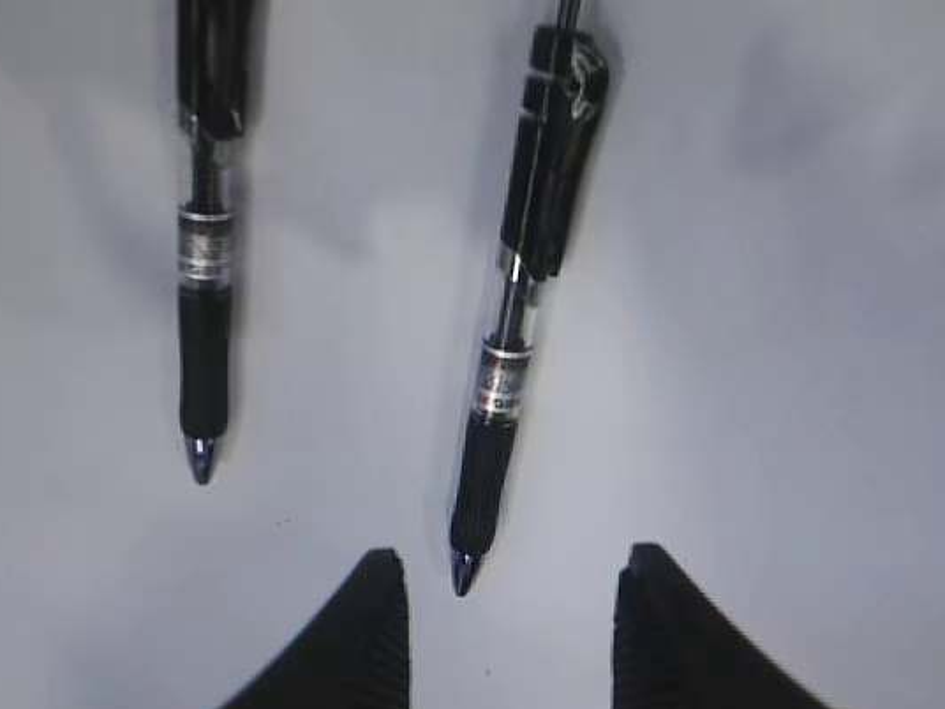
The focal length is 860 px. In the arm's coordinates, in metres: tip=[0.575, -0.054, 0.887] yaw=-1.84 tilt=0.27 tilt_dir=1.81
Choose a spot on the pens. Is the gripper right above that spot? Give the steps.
Pens: pixel (510, 337)
Going straight down, the gripper lands at: (589, 306)
Error right in the picture ≈ -0.015 m
Error up in the picture ≈ -0.004 m
Picture right, in the arm's axes = (cos(yaw), sin(yaw)) = (cos(-1.84), sin(-1.84)) = (-0.266, -0.964)
Picture up, in the arm's axes = (-sin(yaw), cos(yaw)) = (0.964, -0.266)
Move = error right × picture right + error up × picture up = -0.015 × (-0.266, -0.964) + (-0.004) × (0.964, -0.266) = (0.000, 0.016) m
New position = tip + move = (0.575, -0.054) + (0.000, 0.016) = (0.575, -0.038) m
Length of the move = √(0.000² + 0.016²) = 0.016 m
Lined up (within 0.02 m)? 0.016 < 0.02, so yes
